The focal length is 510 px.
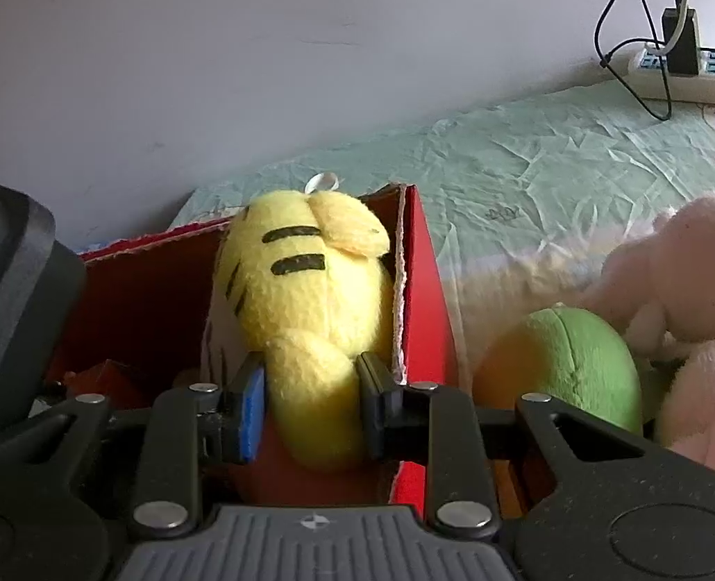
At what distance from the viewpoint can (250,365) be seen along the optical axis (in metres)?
0.12

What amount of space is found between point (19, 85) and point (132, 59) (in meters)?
0.20

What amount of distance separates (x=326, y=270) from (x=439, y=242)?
11.24 inches

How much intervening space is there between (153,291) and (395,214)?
16.1cm

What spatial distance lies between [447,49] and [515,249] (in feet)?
0.99

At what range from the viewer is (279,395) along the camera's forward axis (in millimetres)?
124

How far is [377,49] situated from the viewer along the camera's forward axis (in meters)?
0.56

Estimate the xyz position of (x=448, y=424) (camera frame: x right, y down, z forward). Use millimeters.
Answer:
(15, 22, 84)

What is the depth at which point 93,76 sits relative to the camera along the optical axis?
587 mm

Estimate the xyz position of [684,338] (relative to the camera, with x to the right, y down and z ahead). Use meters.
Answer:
(0.164, 0.027, 0.222)

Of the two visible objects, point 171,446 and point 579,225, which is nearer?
point 171,446

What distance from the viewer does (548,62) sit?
54.7 cm

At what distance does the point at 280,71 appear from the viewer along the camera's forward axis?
579mm

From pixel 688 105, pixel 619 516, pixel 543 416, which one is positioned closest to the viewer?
pixel 619 516

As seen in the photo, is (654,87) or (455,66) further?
(455,66)

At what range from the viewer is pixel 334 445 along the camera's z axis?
0.12 metres

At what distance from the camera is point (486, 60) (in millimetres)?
555

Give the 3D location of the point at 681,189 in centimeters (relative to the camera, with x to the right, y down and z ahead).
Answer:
(26.5, -7.4, 35.7)

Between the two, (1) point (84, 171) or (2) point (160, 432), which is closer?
(2) point (160, 432)

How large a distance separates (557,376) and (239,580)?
175mm

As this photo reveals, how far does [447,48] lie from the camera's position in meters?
0.55

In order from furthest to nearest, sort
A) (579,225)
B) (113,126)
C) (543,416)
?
(113,126), (579,225), (543,416)
